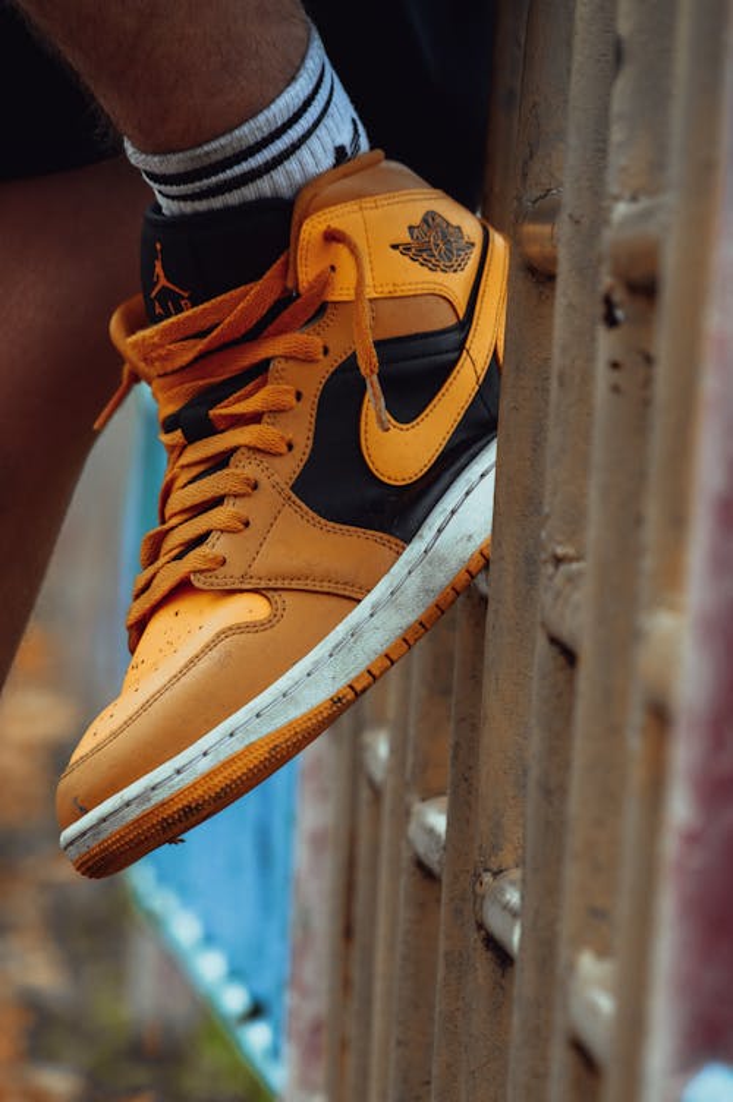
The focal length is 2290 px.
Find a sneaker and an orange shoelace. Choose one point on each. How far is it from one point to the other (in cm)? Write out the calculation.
Sneaker: at (293, 487), depth ≈ 91.4 cm
Orange shoelace: at (230, 416), depth ≈ 92.0 cm
Difference across the image ≈ 3.8 cm
Depth difference = 92.0 − 91.4 = 0.6 cm
Straight-line distance = √(difference across the image² + depth difference²) = √(3.8² + 0.6²) = 3.8 cm
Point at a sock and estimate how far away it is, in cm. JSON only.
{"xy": [263, 147], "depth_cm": 88.8}
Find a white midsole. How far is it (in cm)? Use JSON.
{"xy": [326, 658], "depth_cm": 88.9}
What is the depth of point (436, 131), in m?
1.05
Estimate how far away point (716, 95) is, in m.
0.63
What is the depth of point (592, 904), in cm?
70.4
